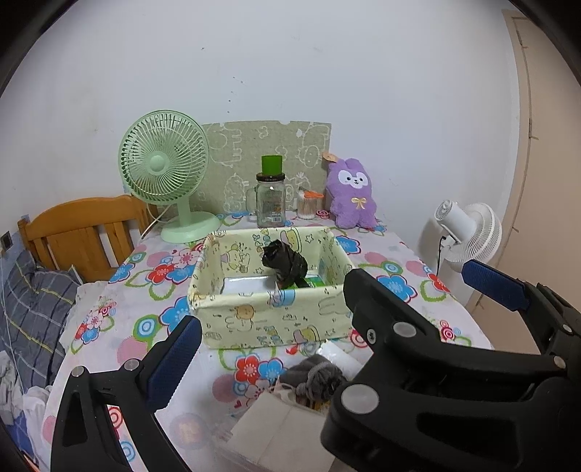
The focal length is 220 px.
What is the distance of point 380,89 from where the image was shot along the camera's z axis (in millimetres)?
528

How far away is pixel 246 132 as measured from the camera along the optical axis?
56.7 cm

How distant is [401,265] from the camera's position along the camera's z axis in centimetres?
44.4

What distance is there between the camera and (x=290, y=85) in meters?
0.51

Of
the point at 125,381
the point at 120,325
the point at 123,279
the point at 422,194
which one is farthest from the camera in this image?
the point at 422,194

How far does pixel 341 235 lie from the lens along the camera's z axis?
55.6 cm

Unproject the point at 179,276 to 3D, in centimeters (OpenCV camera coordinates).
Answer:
(-21.9, 4.3, 39.2)

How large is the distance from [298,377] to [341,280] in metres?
0.14

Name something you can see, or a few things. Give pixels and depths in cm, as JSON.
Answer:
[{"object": "white pack", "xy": [243, 285], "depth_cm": 36.5}, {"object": "green cup", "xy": [272, 165], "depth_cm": 50.5}, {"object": "white floor fan", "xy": [468, 232], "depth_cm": 61.2}, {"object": "pale yellow fabric basket", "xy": [275, 319], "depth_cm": 24.0}, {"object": "small cotton-swab jar", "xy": [307, 204], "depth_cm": 62.1}, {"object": "purple plush bunny", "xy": [352, 194], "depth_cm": 57.6}]

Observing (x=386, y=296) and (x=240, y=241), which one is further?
(x=240, y=241)

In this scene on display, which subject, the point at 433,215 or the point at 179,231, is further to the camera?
the point at 433,215

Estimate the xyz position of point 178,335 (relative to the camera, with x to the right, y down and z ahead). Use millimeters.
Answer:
(-52, 37, 87)

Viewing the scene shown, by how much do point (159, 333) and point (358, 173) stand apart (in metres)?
0.62

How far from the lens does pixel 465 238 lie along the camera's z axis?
628 mm

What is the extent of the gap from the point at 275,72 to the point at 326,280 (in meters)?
0.58

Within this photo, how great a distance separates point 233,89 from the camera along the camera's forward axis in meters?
0.49

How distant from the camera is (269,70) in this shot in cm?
47.4

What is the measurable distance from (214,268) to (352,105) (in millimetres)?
609
